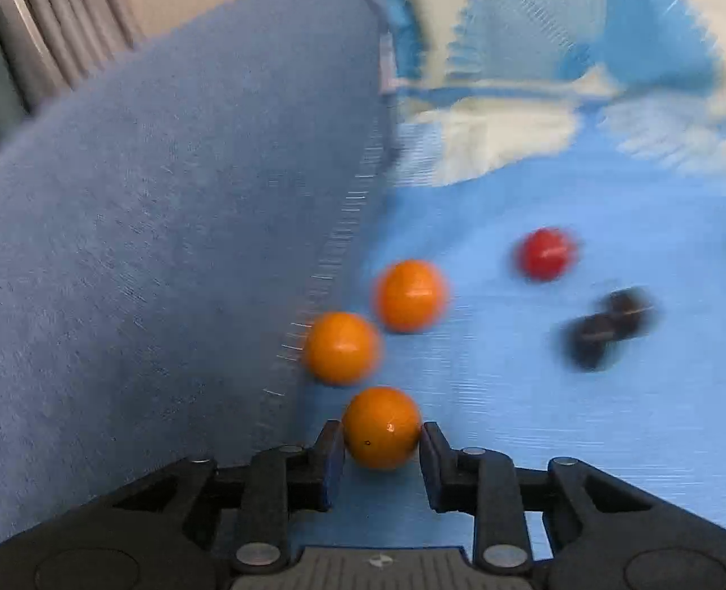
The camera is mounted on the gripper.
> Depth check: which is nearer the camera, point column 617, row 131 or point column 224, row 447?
point column 224, row 447
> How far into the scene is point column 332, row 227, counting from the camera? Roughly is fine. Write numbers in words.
twenty-three centimetres
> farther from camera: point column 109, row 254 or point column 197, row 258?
point column 197, row 258
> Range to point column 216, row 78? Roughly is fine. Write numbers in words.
seventeen centimetres
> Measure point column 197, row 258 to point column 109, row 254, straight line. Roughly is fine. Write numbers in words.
three centimetres
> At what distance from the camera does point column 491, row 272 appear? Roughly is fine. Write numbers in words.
twenty-five centimetres
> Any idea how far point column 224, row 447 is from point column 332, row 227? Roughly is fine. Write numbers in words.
thirteen centimetres
